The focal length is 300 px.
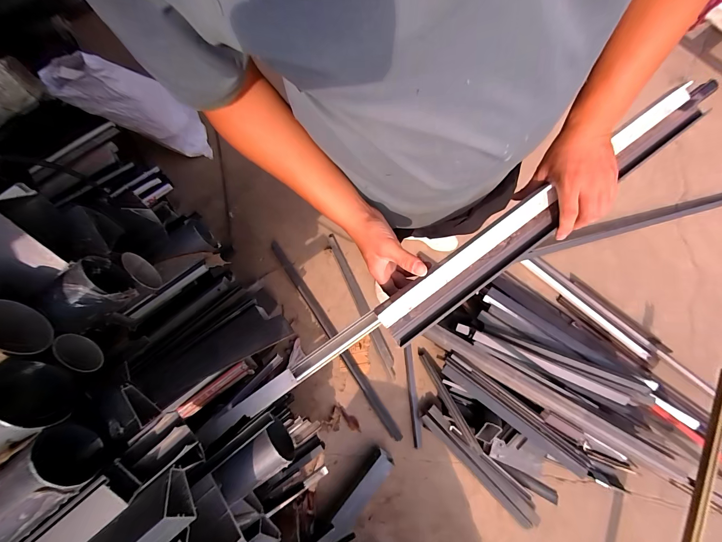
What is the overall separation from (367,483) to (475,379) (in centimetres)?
59.4

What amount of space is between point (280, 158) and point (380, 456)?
49.00 inches

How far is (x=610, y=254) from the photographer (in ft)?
4.808

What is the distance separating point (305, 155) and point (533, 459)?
1.400m

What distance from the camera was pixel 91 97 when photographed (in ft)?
3.862

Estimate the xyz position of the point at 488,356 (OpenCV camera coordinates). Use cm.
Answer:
(48.6, 32.9, 116.3)

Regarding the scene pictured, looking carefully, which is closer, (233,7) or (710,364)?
(233,7)

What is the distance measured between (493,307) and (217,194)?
4.709 ft

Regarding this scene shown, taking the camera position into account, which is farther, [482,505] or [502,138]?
[482,505]

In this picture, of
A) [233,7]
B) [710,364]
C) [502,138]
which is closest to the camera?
[233,7]

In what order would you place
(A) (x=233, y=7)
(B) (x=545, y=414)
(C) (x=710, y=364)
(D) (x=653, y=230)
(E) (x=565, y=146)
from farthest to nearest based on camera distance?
1. (D) (x=653, y=230)
2. (C) (x=710, y=364)
3. (B) (x=545, y=414)
4. (E) (x=565, y=146)
5. (A) (x=233, y=7)

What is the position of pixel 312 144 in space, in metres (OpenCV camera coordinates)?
(-0.066, -0.173, 0.416)

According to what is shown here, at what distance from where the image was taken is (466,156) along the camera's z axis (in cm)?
30.6

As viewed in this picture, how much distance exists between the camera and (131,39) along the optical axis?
240mm

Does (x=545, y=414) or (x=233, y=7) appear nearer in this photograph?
(x=233, y=7)

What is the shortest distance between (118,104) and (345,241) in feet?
3.515

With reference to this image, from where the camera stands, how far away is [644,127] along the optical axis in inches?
19.41

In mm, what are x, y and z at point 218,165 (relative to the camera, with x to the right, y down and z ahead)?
(-763, -566, 1632)

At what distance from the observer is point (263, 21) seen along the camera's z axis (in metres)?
0.188

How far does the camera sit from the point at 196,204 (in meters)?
1.529

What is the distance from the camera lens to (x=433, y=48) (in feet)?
0.661

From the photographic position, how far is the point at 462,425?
119.1cm

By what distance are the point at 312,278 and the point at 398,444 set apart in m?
0.809
